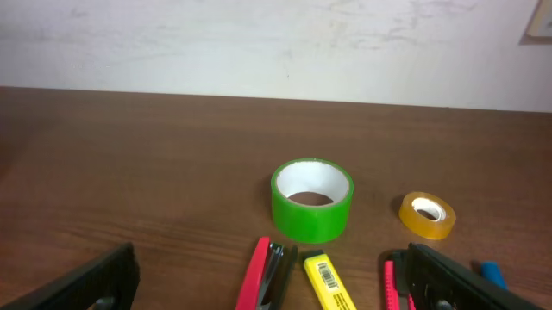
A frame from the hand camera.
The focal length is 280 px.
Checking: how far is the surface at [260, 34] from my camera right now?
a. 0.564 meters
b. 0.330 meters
a. 0.564 meters

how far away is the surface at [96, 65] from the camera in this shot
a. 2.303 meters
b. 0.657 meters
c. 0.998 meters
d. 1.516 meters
b. 0.657 meters

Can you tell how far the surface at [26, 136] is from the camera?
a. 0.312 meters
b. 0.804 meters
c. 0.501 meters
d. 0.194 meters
c. 0.501 meters

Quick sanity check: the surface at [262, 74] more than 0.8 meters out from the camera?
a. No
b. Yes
a. No

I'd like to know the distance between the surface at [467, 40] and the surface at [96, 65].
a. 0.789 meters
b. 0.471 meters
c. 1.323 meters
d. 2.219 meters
a. 0.789 meters

